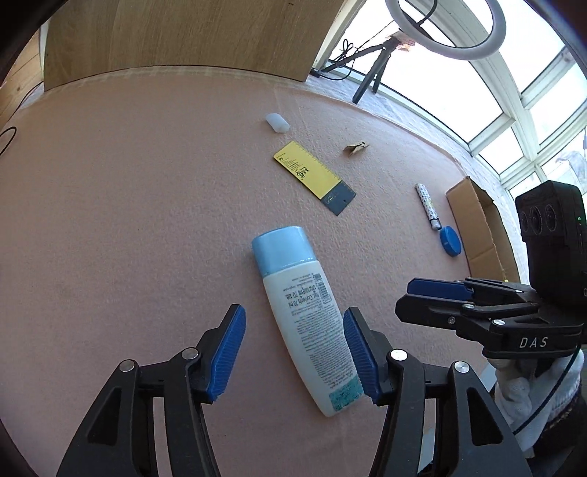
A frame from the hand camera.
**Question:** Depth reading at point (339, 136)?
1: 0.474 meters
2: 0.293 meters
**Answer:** 2

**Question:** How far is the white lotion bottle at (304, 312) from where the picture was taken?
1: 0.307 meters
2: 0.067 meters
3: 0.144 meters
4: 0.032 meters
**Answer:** 3

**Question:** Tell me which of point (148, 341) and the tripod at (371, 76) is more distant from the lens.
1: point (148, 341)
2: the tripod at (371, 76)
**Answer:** 2

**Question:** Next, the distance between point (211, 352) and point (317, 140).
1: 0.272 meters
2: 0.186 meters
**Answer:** 1

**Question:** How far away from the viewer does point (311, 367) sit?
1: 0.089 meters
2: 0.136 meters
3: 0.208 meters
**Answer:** 2

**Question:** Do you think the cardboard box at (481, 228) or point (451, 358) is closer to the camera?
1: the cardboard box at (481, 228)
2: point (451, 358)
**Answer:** 2

